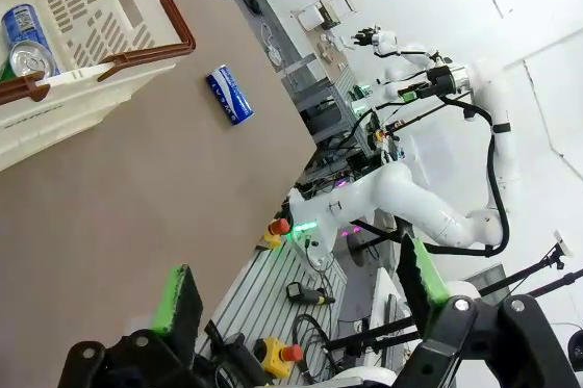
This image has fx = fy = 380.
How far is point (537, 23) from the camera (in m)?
3.245
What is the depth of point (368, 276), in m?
3.613
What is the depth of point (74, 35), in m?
0.469
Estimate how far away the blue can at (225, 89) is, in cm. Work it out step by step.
Physical span ≈ 12.6 cm
Opposite edges: (215, 71), (243, 119)
Span in the image = √((243 - 215)² + (119 - 71)²) = 56 px
Depth = focal length × physical span / span in the image = 380 × 12.6 / 56 = 85.5 cm
